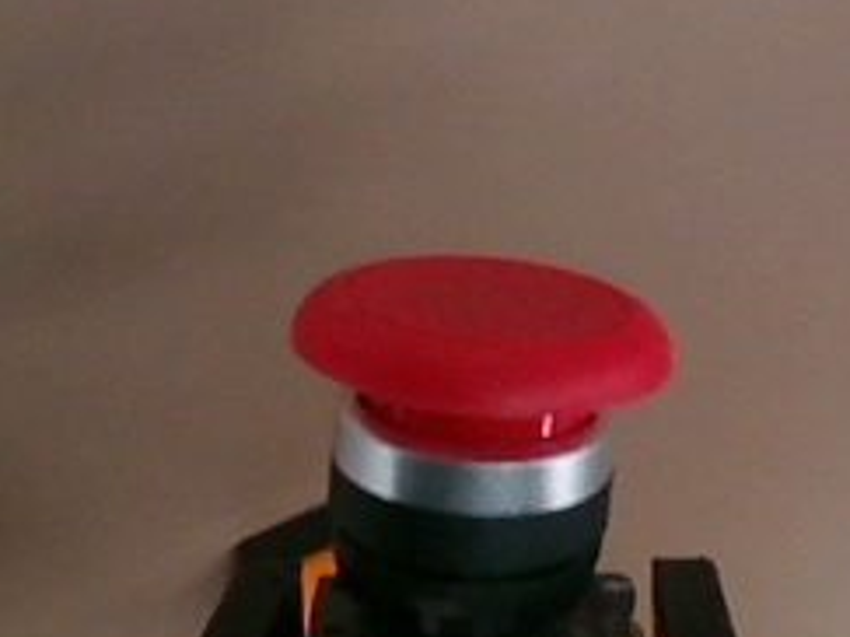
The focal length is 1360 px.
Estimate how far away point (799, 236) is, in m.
0.520
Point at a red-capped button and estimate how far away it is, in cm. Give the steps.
Position in the image: (473, 358)
Edges: (302, 358), (669, 358)
Size in the image = 669 − 302 = 367 px
Actual size ≈ 3.6 cm
Depth = focal length × actual size ÷ size in the image = 1360 × 3.6 ÷ 367 = 13.3 cm
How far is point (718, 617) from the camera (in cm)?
13.9
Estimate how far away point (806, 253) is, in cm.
52.4
